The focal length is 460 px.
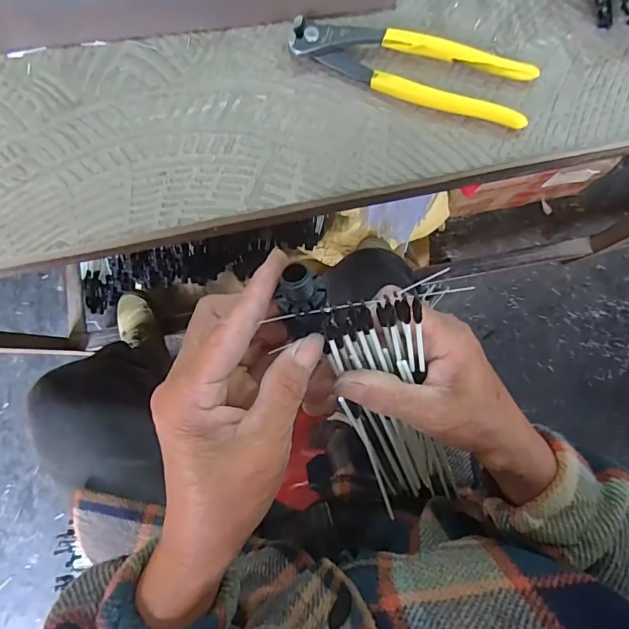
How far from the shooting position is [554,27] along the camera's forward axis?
1.014ft

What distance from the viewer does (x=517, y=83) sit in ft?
1.000

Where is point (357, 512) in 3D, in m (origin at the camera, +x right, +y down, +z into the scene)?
(0.040, 0.180, 0.427)

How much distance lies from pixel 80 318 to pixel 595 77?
3.282 feet

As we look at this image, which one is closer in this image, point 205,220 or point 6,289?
point 205,220

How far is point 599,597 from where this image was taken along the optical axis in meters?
0.229

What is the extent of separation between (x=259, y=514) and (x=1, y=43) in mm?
354

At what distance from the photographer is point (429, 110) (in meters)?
0.305

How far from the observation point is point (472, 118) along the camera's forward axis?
0.303 m

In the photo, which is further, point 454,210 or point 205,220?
point 454,210

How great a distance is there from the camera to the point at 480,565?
0.266 metres

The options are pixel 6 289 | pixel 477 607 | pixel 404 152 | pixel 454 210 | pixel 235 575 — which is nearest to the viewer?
pixel 477 607

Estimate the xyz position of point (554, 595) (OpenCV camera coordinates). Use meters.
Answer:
(0.121, 0.141, 0.235)

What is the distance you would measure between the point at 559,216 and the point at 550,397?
1.458 ft

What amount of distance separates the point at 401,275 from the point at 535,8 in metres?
0.277

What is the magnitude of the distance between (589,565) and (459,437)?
0.116 meters

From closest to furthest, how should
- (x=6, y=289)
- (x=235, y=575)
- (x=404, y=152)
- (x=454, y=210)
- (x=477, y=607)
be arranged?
(x=477, y=607), (x=235, y=575), (x=404, y=152), (x=454, y=210), (x=6, y=289)

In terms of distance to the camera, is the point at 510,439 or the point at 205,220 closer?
the point at 510,439

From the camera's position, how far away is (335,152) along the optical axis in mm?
303

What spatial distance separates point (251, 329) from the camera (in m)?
0.203

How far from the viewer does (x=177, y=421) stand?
0.193 metres

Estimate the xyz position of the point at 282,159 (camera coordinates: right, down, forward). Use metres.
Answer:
(-0.021, -0.104, 0.303)

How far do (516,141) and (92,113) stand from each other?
28.9 cm
